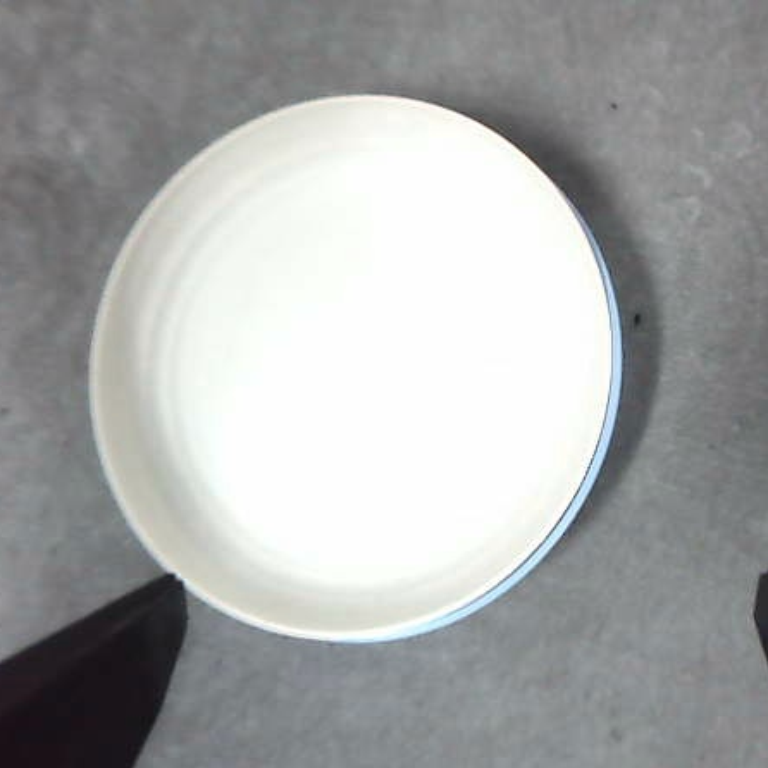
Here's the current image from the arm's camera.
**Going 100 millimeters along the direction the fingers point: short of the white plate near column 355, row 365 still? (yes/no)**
yes

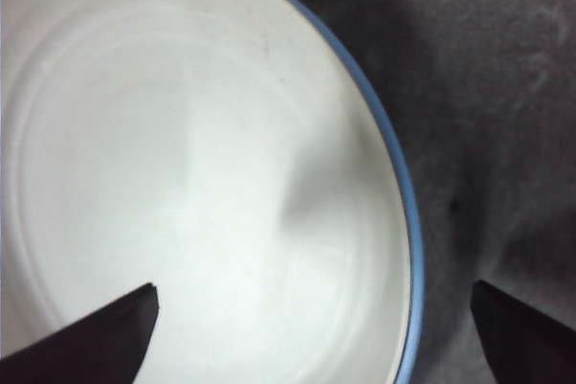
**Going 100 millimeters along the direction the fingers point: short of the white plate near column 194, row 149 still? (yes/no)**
no

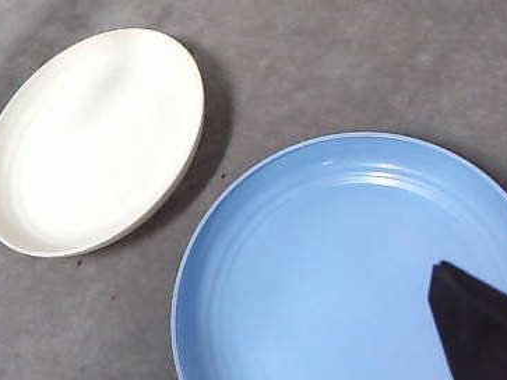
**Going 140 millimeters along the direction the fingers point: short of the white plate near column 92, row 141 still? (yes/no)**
yes

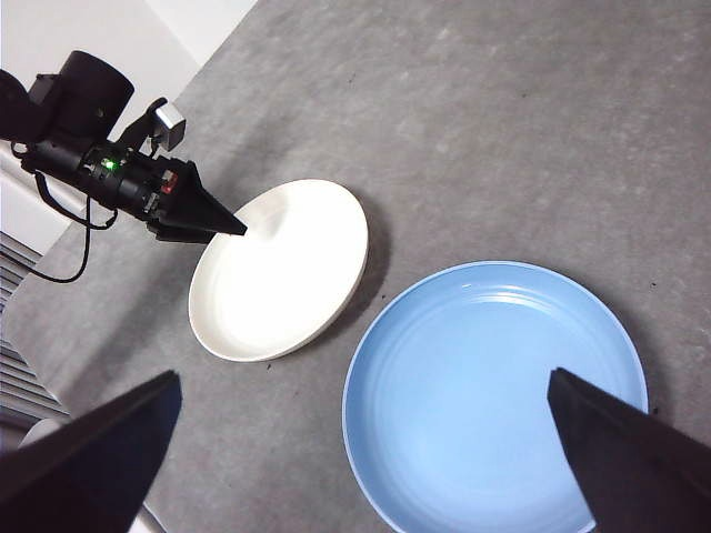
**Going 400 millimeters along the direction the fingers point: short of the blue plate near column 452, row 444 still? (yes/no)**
no

